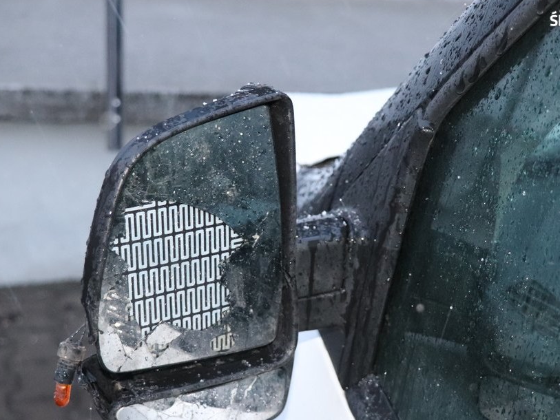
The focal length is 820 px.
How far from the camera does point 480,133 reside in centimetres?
116

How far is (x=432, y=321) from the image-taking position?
49.1 inches

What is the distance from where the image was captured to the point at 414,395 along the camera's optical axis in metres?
1.29

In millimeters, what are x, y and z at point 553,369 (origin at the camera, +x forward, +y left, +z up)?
(1061, -353, -206)

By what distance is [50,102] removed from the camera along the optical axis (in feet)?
12.9

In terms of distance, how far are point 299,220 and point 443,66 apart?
324 mm

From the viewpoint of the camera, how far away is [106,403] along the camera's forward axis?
1106 mm

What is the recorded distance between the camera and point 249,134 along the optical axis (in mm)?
1109

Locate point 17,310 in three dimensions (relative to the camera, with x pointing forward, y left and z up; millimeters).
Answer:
(4242, 1364, -521)

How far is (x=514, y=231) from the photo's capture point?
1.11 m

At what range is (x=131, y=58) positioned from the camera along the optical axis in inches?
185

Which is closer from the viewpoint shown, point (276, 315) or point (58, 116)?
point (276, 315)

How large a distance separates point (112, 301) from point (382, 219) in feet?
1.46

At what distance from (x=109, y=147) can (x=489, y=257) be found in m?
3.18

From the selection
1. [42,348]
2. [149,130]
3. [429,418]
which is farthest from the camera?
[42,348]

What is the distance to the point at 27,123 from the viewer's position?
396 centimetres

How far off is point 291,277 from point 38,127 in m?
3.10

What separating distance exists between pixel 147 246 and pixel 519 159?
0.51 metres

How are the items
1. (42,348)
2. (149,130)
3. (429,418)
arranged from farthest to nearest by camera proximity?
(42,348)
(429,418)
(149,130)

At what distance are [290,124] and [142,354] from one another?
372 millimetres

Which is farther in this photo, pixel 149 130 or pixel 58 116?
pixel 58 116

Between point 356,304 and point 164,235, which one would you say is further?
point 356,304

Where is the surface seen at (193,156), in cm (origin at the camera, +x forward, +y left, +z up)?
(107, 11, 7)
